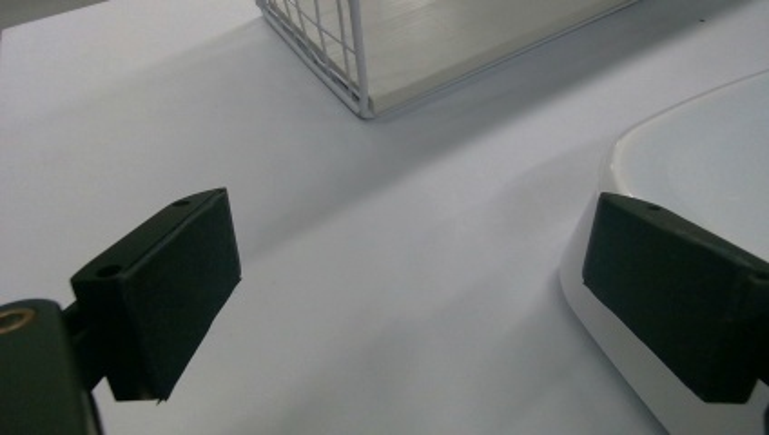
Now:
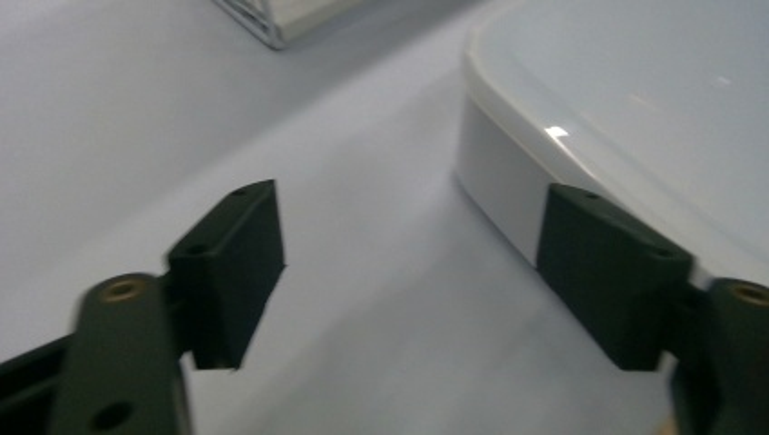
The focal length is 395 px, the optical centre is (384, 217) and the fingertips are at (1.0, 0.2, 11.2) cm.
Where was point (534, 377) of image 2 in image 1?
out of view
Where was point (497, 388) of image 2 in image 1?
out of view
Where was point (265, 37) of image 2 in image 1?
[355, 106]
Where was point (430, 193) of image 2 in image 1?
[524, 302]
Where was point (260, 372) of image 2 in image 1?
out of view
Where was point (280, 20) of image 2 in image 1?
[373, 93]
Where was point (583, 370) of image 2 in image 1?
out of view
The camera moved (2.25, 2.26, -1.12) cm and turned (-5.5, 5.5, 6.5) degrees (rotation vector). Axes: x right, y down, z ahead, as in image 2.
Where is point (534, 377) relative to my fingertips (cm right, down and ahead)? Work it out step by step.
In image 1: out of view, so can't triangulate
Estimated depth ≈ 13.0 cm
Right of the camera = (x − centre x) × depth / focal length = (534 − 384) × 13.0 / 395 = 4.9 cm
Down from the camera = (y − centre y) × depth / focal length = (377 − 217) × 13.0 / 395 = 5.3 cm
Offset = (right, down, depth) − fingertips = (4.9, 5.3, 13.0) − (1.0, 0.2, 11.2) = (3.9, 5.1, 1.8) cm
If I closed now, would that point be between the fingertips? no
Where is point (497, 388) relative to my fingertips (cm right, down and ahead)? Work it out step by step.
In image 1: out of view, so can't triangulate
Estimated depth ≈ 12.9 cm
Right of the camera = (x − centre x) × depth / focal length = (497 − 384) × 12.9 / 395 = 3.7 cm
Down from the camera = (y − centre y) × depth / focal length = (388 − 217) × 12.9 / 395 = 5.6 cm
Offset = (right, down, depth) − fingertips = (3.7, 5.6, 12.9) − (1.0, 0.2, 11.2) = (2.7, 5.4, 1.7) cm
If I closed now, would that point be between the fingertips? no
